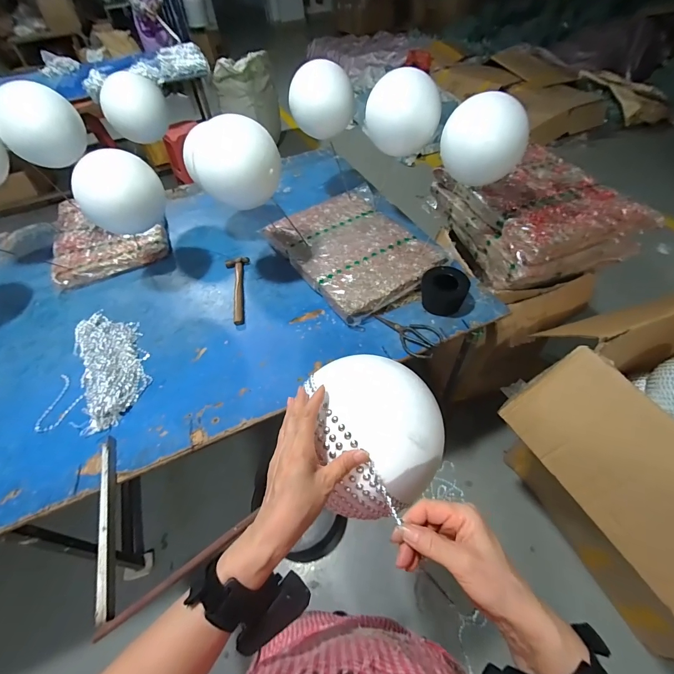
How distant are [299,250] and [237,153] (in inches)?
13.90

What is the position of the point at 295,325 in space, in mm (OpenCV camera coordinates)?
(-112, -32, 920)

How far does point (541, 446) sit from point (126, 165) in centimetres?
121.1

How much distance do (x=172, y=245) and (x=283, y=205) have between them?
1.421ft

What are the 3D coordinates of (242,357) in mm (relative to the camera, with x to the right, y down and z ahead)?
(-240, 53, 865)

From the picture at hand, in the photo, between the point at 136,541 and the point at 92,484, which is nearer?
the point at 92,484

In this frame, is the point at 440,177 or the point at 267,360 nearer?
the point at 267,360

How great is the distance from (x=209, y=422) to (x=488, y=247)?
90.3 centimetres

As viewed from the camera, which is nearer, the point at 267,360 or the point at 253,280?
the point at 267,360

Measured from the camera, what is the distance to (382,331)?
884 mm

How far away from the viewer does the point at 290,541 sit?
300 millimetres

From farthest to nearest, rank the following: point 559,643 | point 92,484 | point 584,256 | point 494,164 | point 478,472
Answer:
1. point 478,472
2. point 584,256
3. point 494,164
4. point 92,484
5. point 559,643

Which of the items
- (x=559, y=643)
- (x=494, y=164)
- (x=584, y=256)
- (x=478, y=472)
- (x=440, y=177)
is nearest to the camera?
(x=559, y=643)

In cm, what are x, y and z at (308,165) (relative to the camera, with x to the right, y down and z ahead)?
(-12.6, -77.5, 153.9)

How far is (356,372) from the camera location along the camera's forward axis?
1.318ft

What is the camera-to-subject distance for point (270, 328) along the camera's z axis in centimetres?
92.1

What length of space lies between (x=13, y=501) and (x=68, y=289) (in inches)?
25.98

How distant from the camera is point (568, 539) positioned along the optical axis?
47.71 inches

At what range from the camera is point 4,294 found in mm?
1123

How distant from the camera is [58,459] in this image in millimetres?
720

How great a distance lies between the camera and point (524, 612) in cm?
26.3

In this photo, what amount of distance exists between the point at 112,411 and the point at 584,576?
1.47 metres

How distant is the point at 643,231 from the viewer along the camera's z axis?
0.93 metres
